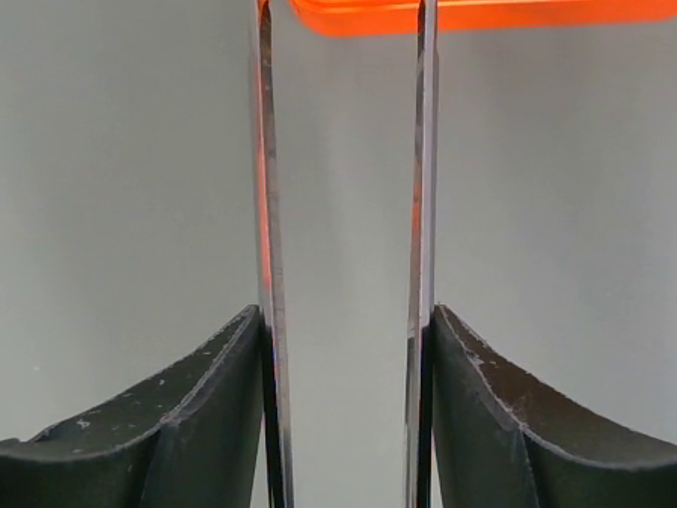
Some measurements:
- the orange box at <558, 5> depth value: 0.214 metres
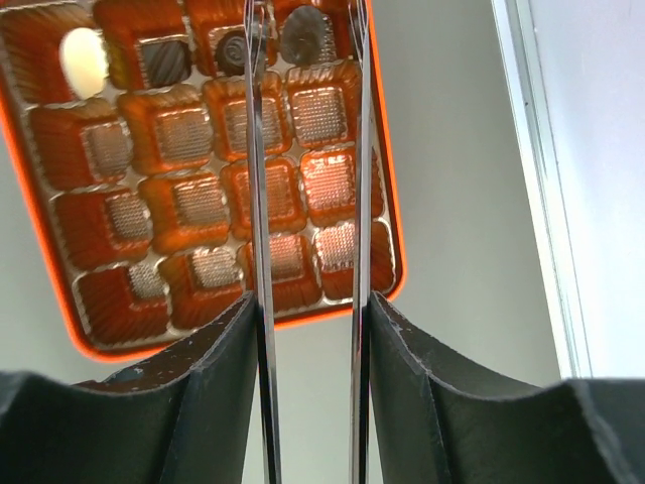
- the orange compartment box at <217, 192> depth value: 0.249 metres
